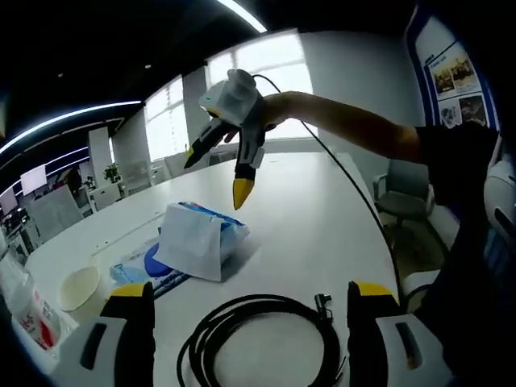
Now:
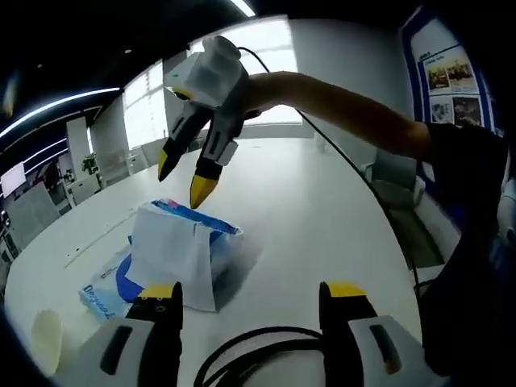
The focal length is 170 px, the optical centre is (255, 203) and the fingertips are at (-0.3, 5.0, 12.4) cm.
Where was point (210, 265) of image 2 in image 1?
[219, 246]
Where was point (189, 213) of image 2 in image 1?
[207, 212]
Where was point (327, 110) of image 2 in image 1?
[328, 121]
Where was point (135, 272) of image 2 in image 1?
[161, 255]
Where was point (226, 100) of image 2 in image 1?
[247, 118]
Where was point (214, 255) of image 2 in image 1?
[223, 240]
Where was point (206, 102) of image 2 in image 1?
[231, 120]
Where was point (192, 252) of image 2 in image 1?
[206, 238]
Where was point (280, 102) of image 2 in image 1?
[290, 116]
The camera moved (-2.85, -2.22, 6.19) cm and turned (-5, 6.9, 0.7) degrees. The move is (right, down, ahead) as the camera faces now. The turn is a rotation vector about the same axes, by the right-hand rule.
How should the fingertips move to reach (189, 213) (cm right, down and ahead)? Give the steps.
Same point in image 1: (207, 212)
Lens distortion: small
With the camera's turn undone = (207, 212) rotated by (5, -6.9, -0.7) degrees = (184, 198)
Parallax in y = 198 − 213 = -15 px
Pixels from centre = 198 − 203 = -5 px
Depth = (focal length × move down − pixels from centre × move ahead) / parallax = (170 × (-2.22) − (-5) × 6.19) / (-15) = (-377.4 − (-30.95)) / (-15) = -346.45 / (-15) = 23.1 cm
Right of the camera ≈ -9.6 cm
Down from the camera ≈ 1.4 cm
Offset = (right, down, depth) − fingertips = (-9.6, 1.4, 23.1) − (-0.3, 5.0, 12.4) = (-9.3, -3.6, 10.7) cm
Between the fingers? no
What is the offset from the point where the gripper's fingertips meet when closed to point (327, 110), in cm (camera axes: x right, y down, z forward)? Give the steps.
Same point in image 1: (328, 121)
Lens distortion: too large to triangulate
Estimated depth ≈ 20.5 cm
Right of the camera ≈ 10.5 cm
Down from the camera ≈ -13.7 cm
Offset = (right, down, depth) − fingertips = (10.5, -13.7, 20.5) − (-0.3, 5.0, 12.4) = (10.8, -18.7, 8.1) cm
Between the fingers? no
